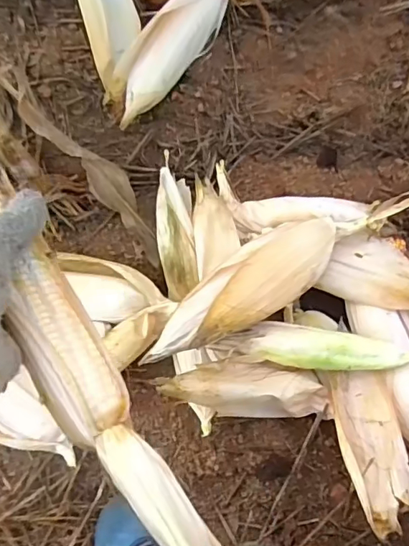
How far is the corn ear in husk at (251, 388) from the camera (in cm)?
60.0
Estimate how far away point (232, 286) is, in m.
0.57
